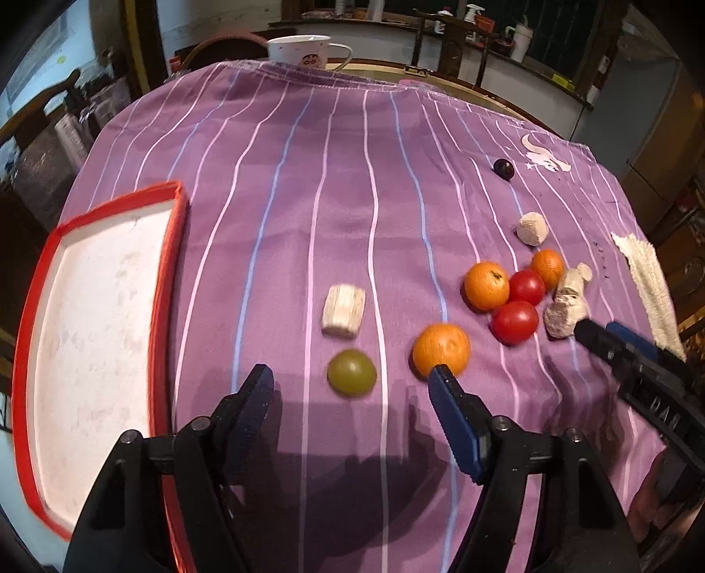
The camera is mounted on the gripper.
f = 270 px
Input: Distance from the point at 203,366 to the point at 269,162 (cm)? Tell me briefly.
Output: The distance separating the point at 269,162 and the point at 203,366 is roughly 19.5 centimeters.
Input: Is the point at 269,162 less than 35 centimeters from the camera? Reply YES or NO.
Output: YES.
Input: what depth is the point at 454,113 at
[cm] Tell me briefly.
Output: The estimated depth of the point at 454,113 from the camera is 35.2 centimeters.
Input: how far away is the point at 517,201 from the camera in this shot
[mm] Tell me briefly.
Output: The point at 517,201 is at a depth of 247 millimeters.
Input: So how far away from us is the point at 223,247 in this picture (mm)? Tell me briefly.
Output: The distance from the camera to the point at 223,247 is 187 millimeters.
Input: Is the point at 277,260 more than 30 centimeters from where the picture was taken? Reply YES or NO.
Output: NO.
